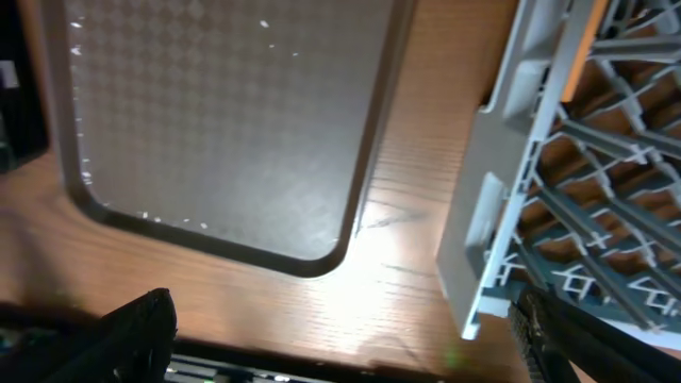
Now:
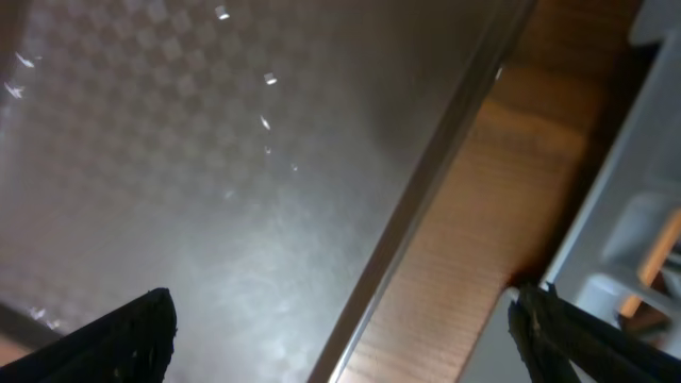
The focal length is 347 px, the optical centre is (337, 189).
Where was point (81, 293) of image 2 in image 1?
[168, 193]
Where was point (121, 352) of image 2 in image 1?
on the gripper
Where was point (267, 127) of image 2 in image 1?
[266, 25]
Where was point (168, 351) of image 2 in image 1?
on the gripper
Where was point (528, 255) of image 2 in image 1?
[491, 79]
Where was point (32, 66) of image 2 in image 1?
[79, 26]
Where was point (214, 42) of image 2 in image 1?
out of view
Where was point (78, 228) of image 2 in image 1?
[151, 145]
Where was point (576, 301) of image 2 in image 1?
[511, 89]
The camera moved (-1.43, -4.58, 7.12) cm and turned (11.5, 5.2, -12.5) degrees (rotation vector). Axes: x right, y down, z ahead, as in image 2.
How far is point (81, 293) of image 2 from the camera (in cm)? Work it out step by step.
Match in image 1: (168, 193)
Lens distortion: small
Corrected for the turn = (168, 193) rotated by (-11.5, -5.2, 12.5) degrees = (120, 222)
Shift in y = 222 - 293 = -71 px
Pixels from centre = 222 - 189 = 33 px
Depth = (focal length * move down - pixels from centre * move ahead) / shift = (347 * (-4.58) - 33 * 7.12) / (-71) = (-1589.26 - 234.96) / (-71) = -1824.22 / (-71) = 25.7 cm
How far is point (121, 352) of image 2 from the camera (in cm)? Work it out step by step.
Match in image 1: it moves with the camera, so can't triangulate
Depth: about 7.3 cm
